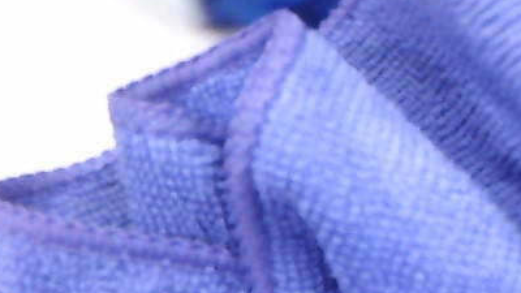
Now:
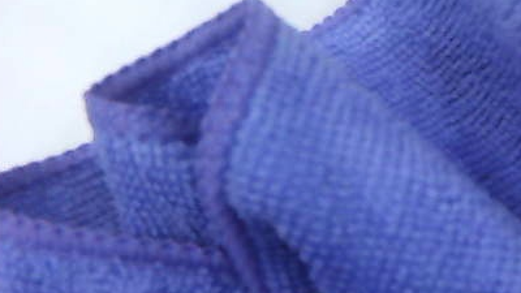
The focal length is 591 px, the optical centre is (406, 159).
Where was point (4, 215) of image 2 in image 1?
moved
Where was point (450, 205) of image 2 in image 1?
moved
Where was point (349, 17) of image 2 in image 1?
moved
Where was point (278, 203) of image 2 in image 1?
moved
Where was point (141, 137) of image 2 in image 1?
moved
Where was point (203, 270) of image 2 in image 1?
moved
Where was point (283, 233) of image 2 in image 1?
moved
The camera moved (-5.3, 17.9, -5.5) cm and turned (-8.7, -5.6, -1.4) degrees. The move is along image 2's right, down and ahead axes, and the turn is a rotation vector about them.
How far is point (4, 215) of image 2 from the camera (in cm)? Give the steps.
Same point in image 1: it moved, so can't triangulate
Estimated depth ≈ 10.8 cm
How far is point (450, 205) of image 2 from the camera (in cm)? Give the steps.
Same point in image 1: it moved, so can't triangulate
Estimated depth ≈ 9.1 cm
